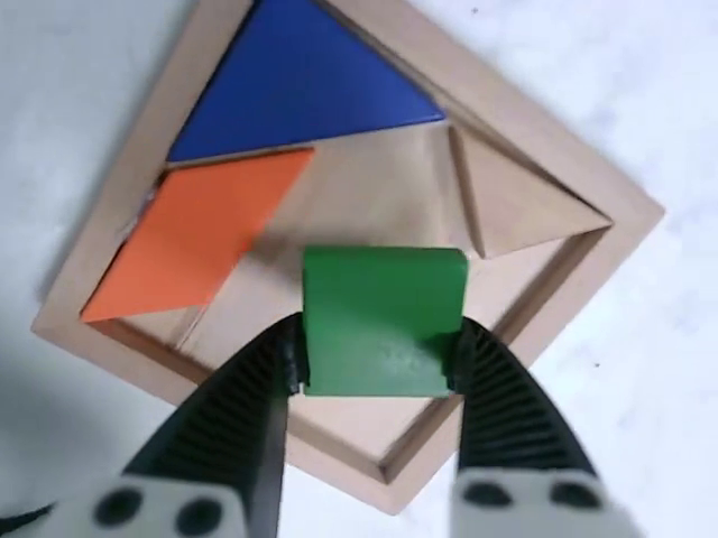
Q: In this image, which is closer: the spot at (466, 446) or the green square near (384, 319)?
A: the spot at (466, 446)
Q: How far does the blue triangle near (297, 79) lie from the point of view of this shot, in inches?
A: ~4.7 inches
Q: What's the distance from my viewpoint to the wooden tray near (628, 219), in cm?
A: ~13.5 centimetres
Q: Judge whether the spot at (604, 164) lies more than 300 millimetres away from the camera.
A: no
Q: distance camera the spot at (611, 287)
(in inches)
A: ~5.9 inches
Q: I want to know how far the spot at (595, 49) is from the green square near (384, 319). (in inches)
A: ~3.4 inches
